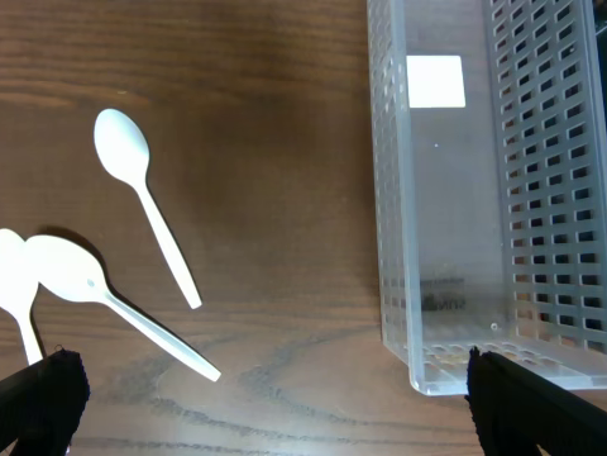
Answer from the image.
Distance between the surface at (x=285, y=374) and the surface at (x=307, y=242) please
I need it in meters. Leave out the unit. 0.100
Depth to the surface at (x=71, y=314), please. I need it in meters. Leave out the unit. 0.289
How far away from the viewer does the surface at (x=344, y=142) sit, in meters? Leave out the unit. 0.333
